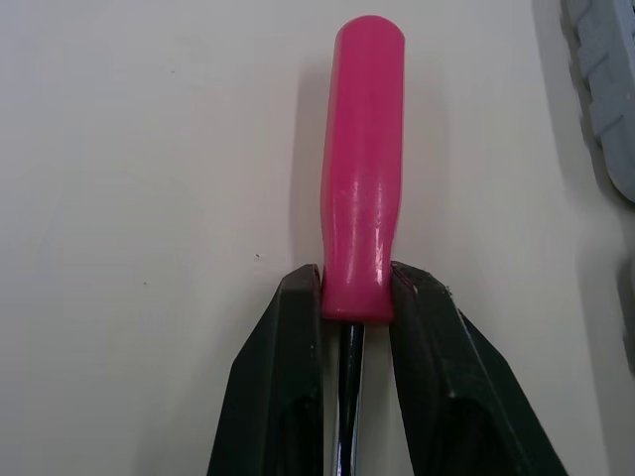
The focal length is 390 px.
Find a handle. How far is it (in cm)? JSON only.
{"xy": [362, 151], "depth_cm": 9.4}
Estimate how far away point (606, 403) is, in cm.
9.6
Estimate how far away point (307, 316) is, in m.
0.070
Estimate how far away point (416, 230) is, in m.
0.110
